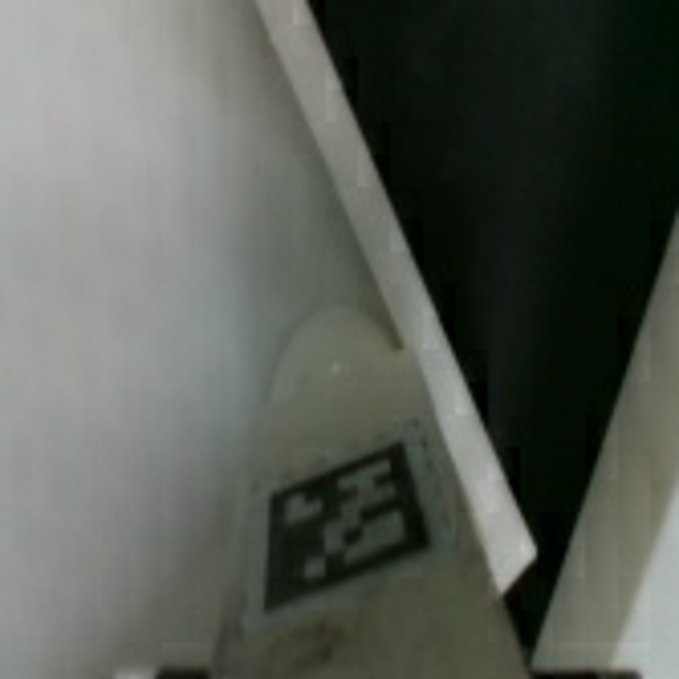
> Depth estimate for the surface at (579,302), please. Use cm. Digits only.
13.6
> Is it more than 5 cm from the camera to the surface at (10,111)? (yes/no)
yes
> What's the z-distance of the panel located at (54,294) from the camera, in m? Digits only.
0.124
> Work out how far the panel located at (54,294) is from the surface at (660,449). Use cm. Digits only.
11.7
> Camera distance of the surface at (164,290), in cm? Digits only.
12.4
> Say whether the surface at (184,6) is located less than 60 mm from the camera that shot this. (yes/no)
no
